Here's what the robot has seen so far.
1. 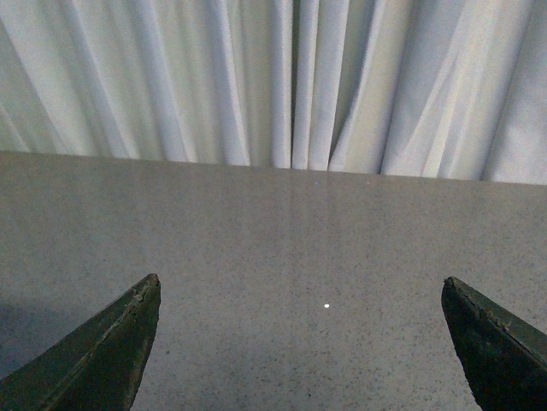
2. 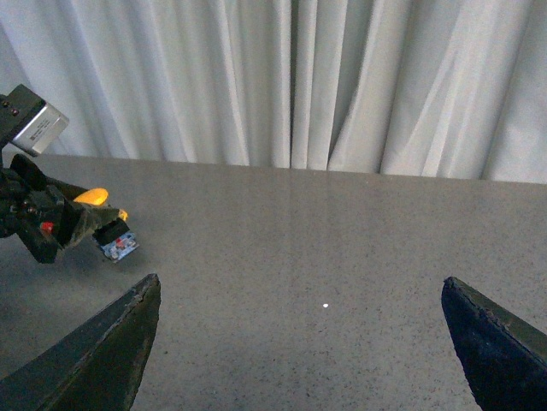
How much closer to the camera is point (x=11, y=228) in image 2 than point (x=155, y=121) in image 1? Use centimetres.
43.4
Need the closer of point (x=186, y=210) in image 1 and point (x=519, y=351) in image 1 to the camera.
point (x=519, y=351) in image 1
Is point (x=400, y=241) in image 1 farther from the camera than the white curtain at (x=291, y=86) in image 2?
no
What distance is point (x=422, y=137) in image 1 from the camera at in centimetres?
59.3
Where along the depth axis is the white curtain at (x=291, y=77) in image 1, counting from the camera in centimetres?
59.6
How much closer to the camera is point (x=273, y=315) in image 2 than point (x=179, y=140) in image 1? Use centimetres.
33.5
